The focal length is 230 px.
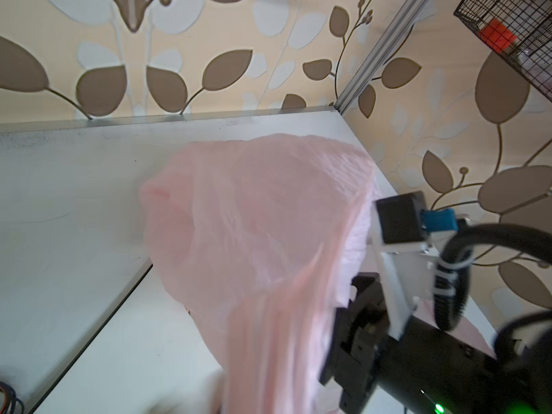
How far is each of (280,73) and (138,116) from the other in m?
0.322

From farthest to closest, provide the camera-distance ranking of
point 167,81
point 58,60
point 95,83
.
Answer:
point 167,81 > point 95,83 > point 58,60

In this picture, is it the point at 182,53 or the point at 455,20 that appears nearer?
the point at 182,53

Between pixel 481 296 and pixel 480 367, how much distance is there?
0.621m

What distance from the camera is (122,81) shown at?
0.369 m

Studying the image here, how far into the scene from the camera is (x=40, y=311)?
9.50 inches

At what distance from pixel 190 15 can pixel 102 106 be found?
0.207m

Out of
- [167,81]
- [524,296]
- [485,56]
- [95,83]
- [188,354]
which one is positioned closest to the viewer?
[188,354]

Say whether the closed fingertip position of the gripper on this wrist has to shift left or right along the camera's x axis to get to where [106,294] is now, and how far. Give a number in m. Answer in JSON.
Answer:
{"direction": "left", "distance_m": 0.204}

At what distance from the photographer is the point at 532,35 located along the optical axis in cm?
37.6

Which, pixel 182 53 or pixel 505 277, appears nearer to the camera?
pixel 182 53

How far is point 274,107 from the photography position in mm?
619

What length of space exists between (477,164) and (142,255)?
28.12 inches

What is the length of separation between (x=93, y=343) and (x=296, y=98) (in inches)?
24.80

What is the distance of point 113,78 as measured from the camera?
359mm

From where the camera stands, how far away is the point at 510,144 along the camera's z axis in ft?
1.679

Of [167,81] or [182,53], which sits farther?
[167,81]

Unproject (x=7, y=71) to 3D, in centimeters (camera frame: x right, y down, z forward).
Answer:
(-35.7, -16.8, 28.4)

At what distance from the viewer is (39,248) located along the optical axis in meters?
0.266

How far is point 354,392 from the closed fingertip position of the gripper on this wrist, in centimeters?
10.8

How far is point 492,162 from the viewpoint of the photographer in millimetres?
539

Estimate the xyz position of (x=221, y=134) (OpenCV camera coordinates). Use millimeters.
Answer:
(-116, -143, 479)

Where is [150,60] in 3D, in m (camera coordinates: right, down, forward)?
(-0.208, -0.226, 0.367)

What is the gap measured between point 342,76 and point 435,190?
38.7 centimetres

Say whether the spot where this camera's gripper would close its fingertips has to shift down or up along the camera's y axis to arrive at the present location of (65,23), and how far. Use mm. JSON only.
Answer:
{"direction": "up", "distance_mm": 271}

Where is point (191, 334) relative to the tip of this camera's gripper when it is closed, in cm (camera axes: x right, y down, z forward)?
(-10.2, 10.2, 19.4)

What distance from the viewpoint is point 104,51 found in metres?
0.324
